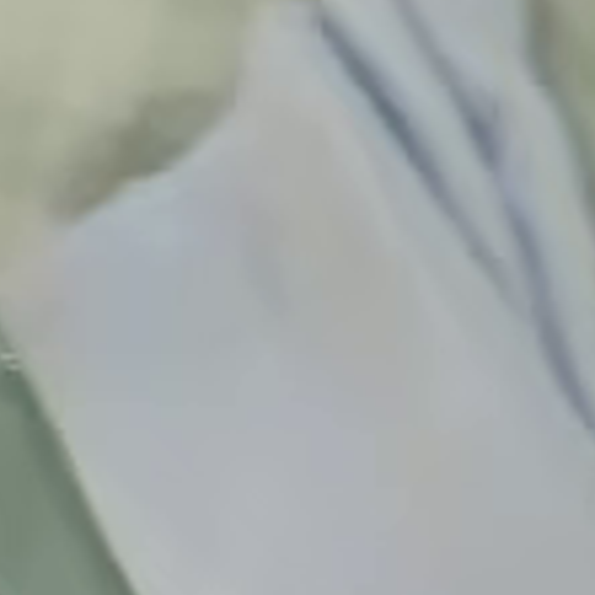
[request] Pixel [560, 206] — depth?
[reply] Its depth is about 34.3 cm.
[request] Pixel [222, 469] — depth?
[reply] Its depth is about 41.1 cm.
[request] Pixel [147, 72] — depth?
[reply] Its depth is about 42.4 cm.
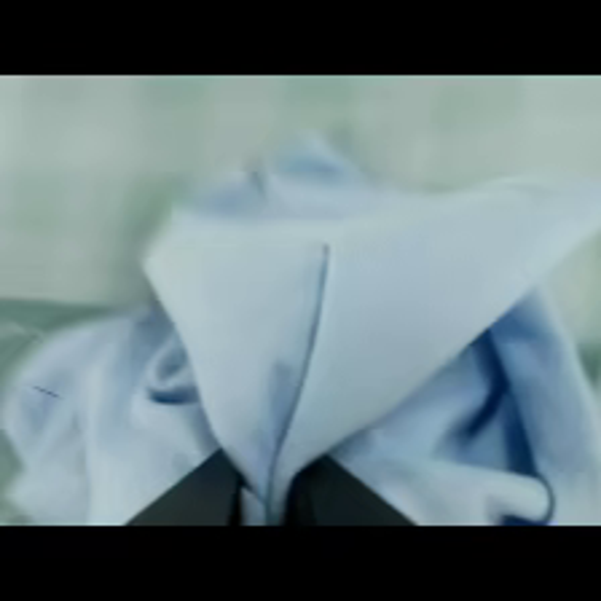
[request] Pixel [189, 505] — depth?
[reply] Its depth is about 13.9 cm.
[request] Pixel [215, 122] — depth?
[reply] Its depth is about 31.3 cm.
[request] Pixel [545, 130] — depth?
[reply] Its depth is about 27.5 cm.
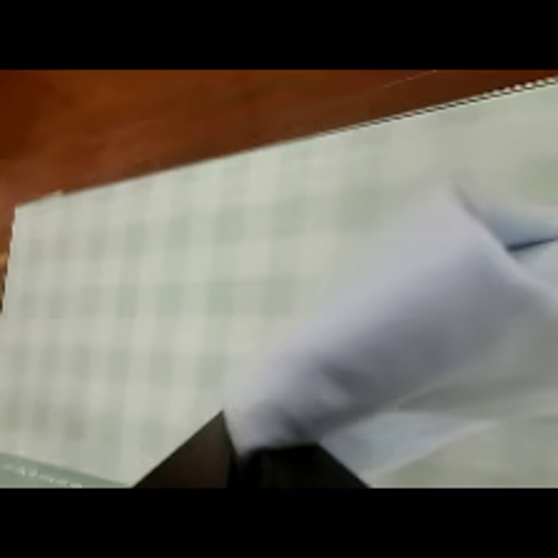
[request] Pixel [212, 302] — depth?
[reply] Its depth is about 61.7 cm.
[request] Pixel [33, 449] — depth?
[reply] Its depth is about 79.8 cm.
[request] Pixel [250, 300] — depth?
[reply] Its depth is about 58.3 cm.
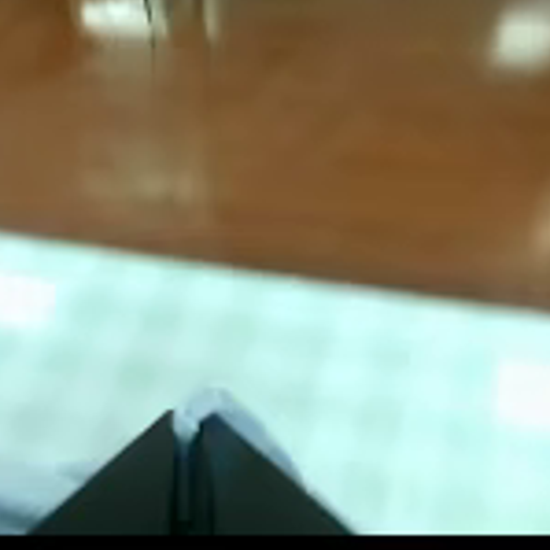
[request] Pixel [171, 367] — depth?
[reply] Its depth is about 79.8 cm.
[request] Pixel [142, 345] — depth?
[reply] Its depth is about 81.6 cm.
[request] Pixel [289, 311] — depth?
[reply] Its depth is about 83.8 cm.
